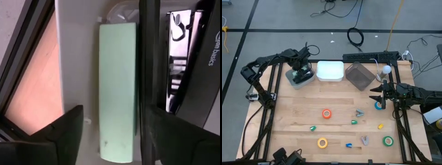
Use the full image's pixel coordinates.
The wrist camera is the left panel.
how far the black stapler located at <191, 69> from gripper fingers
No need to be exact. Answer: 6cm
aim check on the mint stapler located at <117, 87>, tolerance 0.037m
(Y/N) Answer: Y
